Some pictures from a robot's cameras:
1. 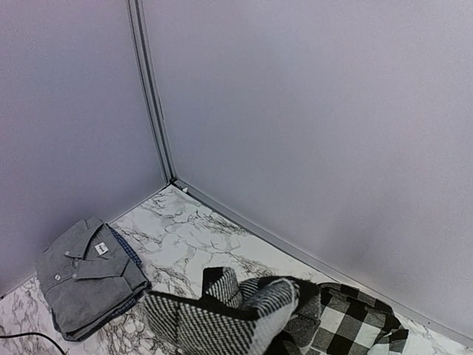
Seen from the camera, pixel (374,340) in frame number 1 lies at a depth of 32.8 cm.
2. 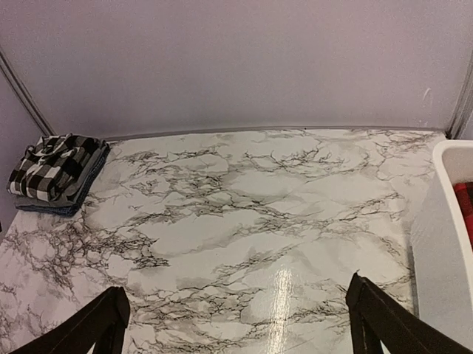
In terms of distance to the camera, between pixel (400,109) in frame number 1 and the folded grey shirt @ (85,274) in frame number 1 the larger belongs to the folded grey shirt @ (85,274) in frame number 1.
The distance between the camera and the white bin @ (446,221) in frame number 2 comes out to 19.1 cm.
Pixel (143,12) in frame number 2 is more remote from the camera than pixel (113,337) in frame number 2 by 33.2 cm.
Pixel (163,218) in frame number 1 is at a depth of 64.5 cm.
